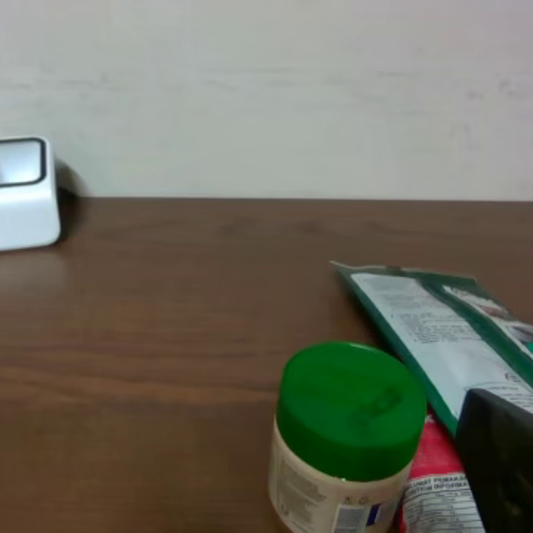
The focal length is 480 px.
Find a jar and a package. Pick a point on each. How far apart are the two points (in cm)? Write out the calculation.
Jar: pixel (350, 409), depth ≈ 20.7 cm
Package: pixel (468, 348), depth ≈ 29.5 cm
Difference in the image plane ≈ 10.1 cm
Depth difference = 29.5 − 20.7 = 8.8 cm
Straight-line distance = √(difference in the image plane² + depth difference²) = √(10.1² + 8.8²) = 13.4 cm
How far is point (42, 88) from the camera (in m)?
0.553
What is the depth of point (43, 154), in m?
0.519
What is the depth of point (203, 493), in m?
0.265
